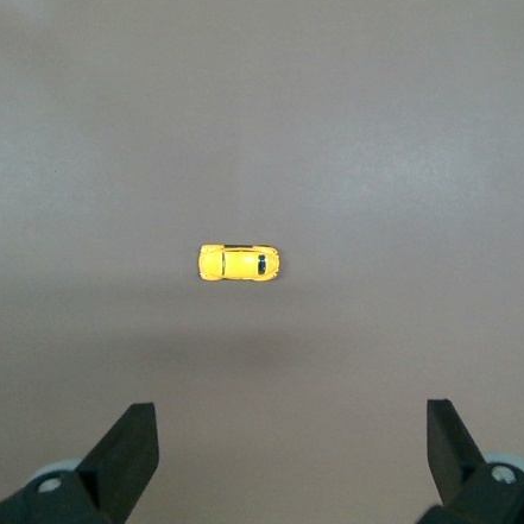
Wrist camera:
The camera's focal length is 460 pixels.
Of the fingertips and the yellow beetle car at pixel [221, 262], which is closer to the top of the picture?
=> The yellow beetle car at pixel [221, 262]
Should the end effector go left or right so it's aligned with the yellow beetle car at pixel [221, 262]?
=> Left
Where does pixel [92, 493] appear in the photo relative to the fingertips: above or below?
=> Below
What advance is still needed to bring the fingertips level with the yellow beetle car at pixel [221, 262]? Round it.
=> 42 centimeters
